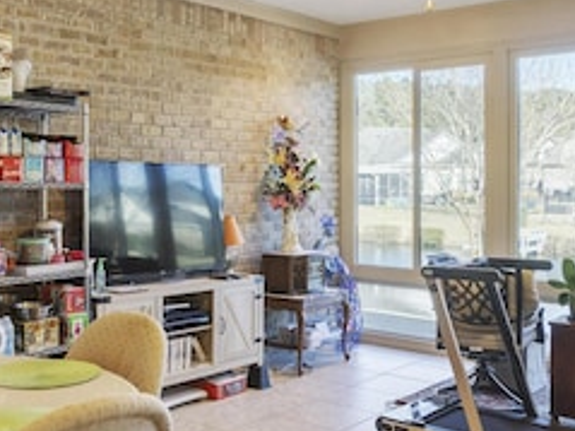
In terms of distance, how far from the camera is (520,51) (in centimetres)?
596

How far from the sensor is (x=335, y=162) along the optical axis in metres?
6.75

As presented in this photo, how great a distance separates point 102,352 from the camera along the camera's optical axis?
2.78 meters

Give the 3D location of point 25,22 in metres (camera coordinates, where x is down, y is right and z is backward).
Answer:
(-1.11, -1.51, -4.03)

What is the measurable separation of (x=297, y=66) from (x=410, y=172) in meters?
1.30

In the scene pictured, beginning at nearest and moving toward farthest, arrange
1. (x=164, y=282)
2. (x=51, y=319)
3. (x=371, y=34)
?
(x=51, y=319)
(x=164, y=282)
(x=371, y=34)

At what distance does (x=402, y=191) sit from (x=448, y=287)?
222 cm

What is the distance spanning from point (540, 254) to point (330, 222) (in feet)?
5.21

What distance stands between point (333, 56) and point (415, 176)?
50.5 inches

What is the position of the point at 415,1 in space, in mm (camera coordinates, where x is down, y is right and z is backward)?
(-1645, 936, -5849)

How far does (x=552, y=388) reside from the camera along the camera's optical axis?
432cm

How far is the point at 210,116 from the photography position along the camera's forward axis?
17.6ft

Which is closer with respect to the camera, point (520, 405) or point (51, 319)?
point (51, 319)

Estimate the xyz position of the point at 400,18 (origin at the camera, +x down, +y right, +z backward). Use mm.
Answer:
(-1664, 908, -6406)

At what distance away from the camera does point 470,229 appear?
6215mm

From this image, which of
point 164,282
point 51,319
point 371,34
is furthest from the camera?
point 371,34

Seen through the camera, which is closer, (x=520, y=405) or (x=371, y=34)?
(x=520, y=405)

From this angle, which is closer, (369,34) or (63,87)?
(63,87)

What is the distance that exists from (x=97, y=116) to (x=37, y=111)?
494mm

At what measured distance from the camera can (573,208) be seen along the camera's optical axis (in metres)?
5.78

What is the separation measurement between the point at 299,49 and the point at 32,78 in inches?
108

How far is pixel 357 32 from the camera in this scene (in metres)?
6.63

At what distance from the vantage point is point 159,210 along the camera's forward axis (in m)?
4.72
